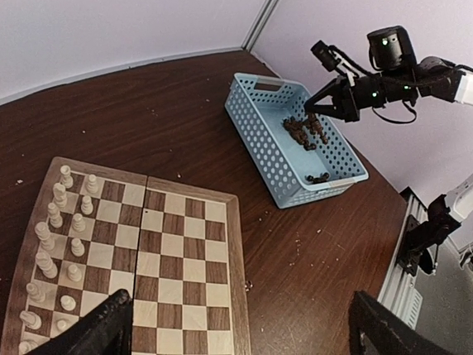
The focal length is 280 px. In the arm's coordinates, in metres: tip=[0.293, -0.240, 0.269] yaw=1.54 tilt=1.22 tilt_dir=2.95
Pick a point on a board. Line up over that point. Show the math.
Board: at (160, 239)
Spot straight below the gripper: (154, 350)
Error right in the image: about -0.015 m, after correcting for the viewing angle (in raw pixels, the point is right of the landing spot)
Error up in the image: about 0.137 m
Image right, in the arm's axes = (cos(yaw), sin(yaw)) = (cos(1.54), sin(1.54)) = (0.031, 1.000)
Image up, in the arm's axes = (-sin(yaw), cos(yaw)) = (-1.000, 0.031)
Move = error right * image right + error up * image up = -0.015 * (0.031, 1.000) + 0.137 * (-1.000, 0.031) = (-0.137, -0.011) m
Target = tip + move = (0.293, -0.240) + (-0.137, -0.011) = (0.156, -0.251) m
Distance to move = sqrt((-0.137)^2 + (-0.011)^2) = 0.137 m
Lined up before moving (within 0.02 m)? 0.137 >= 0.02, so no
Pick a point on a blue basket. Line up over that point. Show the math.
Blue basket: at (278, 172)
Spot straight below the gripper: (154, 350)
Error right in the image: about 0.153 m
Error up in the image: about 0.290 m
Image right, in the arm's axes = (cos(yaw), sin(yaw)) = (cos(1.54), sin(1.54)) = (0.031, 1.000)
Image up, in the arm's axes = (-sin(yaw), cos(yaw)) = (-1.000, 0.031)
Move = error right * image right + error up * image up = 0.153 * (0.031, 1.000) + 0.290 * (-1.000, 0.031) = (-0.285, 0.162) m
Target = tip + move = (0.293, -0.240) + (-0.285, 0.162) = (0.008, -0.078) m
Distance to move = sqrt((-0.285)^2 + 0.162^2) = 0.328 m
Lined up before moving (within 0.02 m)? 0.328 >= 0.02, so no
